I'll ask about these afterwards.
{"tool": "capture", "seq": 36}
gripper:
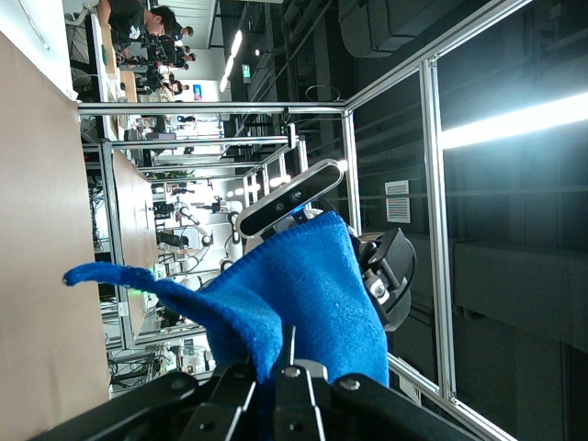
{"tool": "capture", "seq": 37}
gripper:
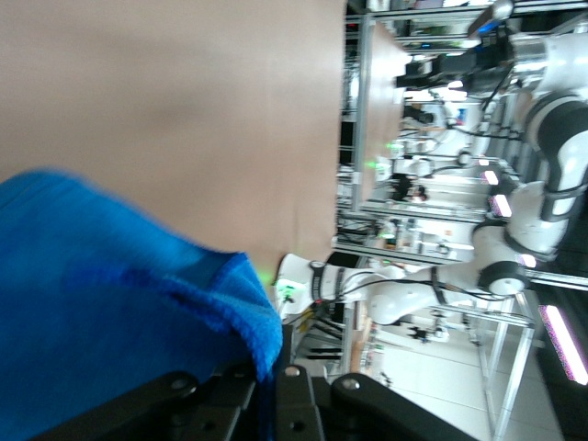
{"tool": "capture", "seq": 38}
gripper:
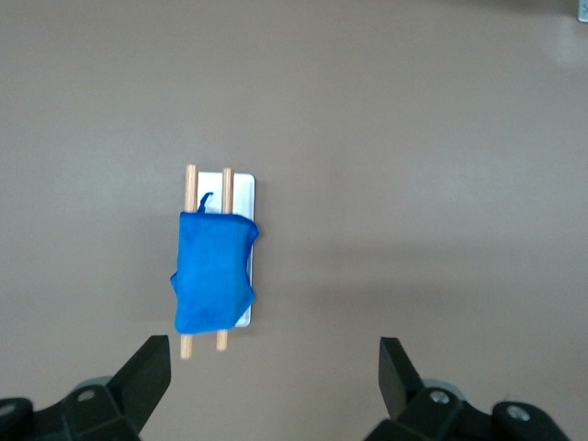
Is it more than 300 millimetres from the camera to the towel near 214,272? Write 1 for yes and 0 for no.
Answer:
1
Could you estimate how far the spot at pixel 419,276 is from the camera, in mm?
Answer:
590 millimetres
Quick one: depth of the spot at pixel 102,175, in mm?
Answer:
550 millimetres
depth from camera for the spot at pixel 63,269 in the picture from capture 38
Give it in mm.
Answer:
552 millimetres
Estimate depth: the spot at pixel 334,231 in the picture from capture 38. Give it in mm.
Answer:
578 millimetres
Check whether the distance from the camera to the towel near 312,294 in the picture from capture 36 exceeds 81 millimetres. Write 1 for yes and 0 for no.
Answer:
1
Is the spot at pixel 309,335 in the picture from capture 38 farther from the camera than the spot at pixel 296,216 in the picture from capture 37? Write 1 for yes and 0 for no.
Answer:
0
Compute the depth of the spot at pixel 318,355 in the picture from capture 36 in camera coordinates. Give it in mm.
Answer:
167 millimetres
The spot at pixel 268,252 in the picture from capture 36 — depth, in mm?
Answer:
183 millimetres
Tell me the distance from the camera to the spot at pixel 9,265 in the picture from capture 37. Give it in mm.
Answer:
182 millimetres
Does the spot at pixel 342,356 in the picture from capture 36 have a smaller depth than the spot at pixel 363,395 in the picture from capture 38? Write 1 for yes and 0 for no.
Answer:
1
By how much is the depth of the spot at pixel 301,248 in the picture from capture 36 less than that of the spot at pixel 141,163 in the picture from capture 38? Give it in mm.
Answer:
364 millimetres
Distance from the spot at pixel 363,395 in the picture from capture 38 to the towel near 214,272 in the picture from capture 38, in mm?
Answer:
341 millimetres
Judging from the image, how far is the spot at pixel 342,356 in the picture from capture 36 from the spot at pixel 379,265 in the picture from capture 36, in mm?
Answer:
143 millimetres
